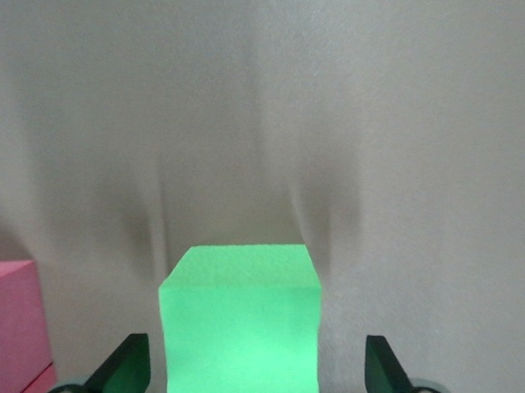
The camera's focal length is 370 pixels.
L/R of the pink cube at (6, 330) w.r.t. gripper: left
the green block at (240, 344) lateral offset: left: 4 millimeters
